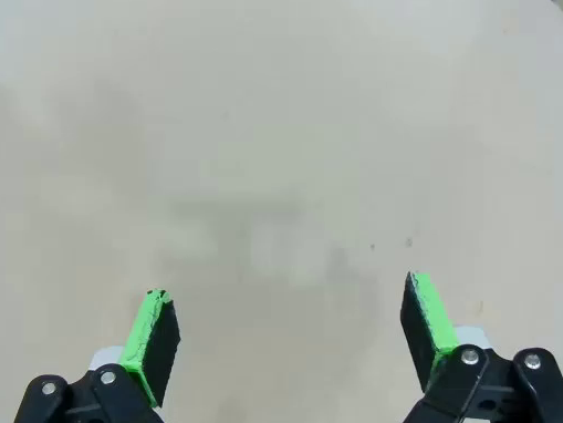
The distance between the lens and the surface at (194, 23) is 0.279 m.
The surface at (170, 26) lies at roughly 0.278 m from the camera.
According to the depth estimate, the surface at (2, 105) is 0.261 m from the camera.
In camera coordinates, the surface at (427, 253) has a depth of 0.258 m.
